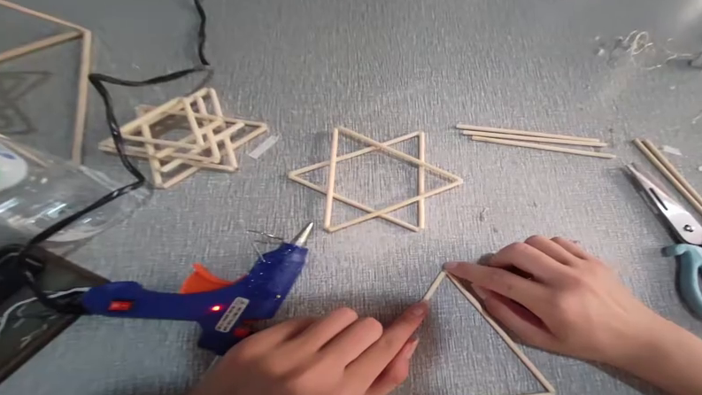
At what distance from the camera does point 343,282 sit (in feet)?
0.756

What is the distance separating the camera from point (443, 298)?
0.203 metres

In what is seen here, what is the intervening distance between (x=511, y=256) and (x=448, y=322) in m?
0.085

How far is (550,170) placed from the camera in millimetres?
236

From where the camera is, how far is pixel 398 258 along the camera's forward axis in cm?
22.9

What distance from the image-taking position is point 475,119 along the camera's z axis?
27.9cm

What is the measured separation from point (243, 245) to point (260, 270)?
0.047 metres

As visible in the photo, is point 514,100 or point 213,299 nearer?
point 213,299

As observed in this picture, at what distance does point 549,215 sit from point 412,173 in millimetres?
133

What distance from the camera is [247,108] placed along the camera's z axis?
0.333 meters

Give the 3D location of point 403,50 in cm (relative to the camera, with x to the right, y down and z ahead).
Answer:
(5.9, -19.8, 33.7)

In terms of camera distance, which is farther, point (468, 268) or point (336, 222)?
point (336, 222)

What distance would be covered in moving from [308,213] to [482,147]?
174 mm

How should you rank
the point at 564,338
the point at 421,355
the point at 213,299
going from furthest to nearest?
the point at 213,299 > the point at 421,355 > the point at 564,338

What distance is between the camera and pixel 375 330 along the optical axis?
0.581 feet

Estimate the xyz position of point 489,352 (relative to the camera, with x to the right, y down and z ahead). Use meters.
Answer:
(0.096, 0.151, 0.174)

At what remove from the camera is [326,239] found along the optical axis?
0.252 m

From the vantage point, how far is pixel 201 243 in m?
0.275

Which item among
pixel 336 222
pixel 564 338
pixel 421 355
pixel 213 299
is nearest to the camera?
pixel 564 338

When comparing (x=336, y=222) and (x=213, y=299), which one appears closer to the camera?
(x=213, y=299)

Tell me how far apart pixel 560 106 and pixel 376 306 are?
31.0cm

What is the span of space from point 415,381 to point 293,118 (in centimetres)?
31.0

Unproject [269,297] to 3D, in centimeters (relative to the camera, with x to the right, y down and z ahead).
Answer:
(-5.5, 9.3, 22.0)
